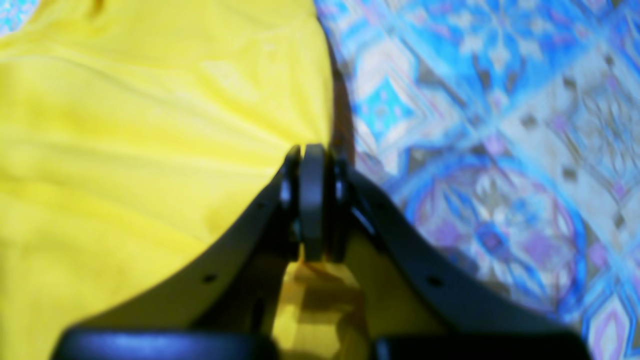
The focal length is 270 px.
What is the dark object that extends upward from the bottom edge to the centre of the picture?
It appears to be the black gripper of the robot or hand-held device.
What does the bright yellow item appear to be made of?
It appears to be made of soft fabric.
Work out how far the fabric near (150, 125) is from the camera's viewpoint. Measure in inches. Number only.
6.3
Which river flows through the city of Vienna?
The Danube flows through Vienna.
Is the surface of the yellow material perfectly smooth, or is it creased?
It is creased, with several soft folds visible across it.
